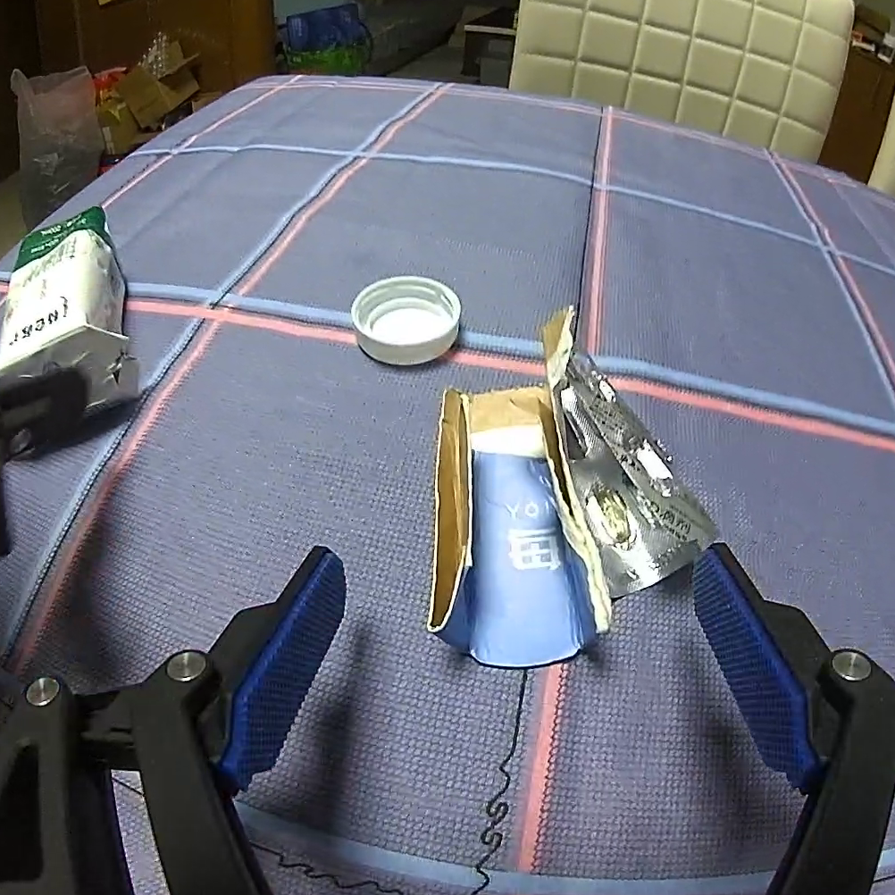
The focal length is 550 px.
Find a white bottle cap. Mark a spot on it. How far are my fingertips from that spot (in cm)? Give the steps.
Where the fingertips would meet: pixel (523, 571), depth ≈ 12.9 cm
White bottle cap: pixel (404, 319), depth ≈ 20.1 cm
Forward = object depth − fingertip depth = 20.1 − 12.9 = 7.2 cm
Right of the fingertips ≈ -4.4 cm
Down from the fingertips ≈ -7.4 cm
Distance = √(forward² + right² + down²) = √(7.2² + (-4.4)² + (-7.4)²) = 11.2 cm
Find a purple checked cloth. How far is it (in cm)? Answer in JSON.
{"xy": [890, 415], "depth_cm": 21.2}
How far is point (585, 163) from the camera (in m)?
0.34
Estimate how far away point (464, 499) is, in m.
0.12
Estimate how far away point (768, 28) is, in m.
0.47
